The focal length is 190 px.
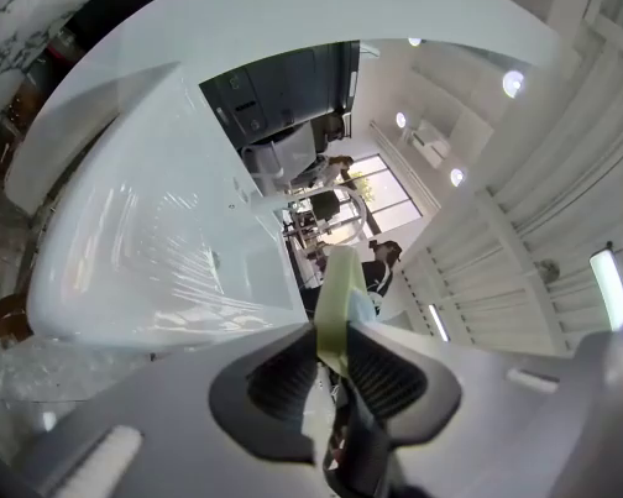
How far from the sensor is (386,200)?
18.965ft

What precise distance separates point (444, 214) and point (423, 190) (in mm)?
3550

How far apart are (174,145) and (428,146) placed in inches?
252.93

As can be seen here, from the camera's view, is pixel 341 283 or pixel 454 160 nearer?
pixel 341 283

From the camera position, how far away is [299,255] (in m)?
1.453

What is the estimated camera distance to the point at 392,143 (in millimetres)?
5449

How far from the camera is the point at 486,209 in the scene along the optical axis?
57.91 inches

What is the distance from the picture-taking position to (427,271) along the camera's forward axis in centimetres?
324.3

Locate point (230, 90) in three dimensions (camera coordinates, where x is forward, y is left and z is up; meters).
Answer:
(0.528, 0.311, 0.576)

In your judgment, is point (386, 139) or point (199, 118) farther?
point (386, 139)

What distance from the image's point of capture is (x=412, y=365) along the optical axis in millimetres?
61

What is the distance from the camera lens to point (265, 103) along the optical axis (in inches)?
24.97

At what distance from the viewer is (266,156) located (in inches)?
42.99

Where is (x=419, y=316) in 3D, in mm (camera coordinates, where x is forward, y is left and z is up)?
(4267, -2762, -1807)

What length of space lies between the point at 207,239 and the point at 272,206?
0.225 m

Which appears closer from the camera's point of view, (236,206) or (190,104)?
(190,104)

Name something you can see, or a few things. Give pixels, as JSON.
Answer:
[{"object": "sink", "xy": [137, 253]}]

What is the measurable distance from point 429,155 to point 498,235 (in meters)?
4.748
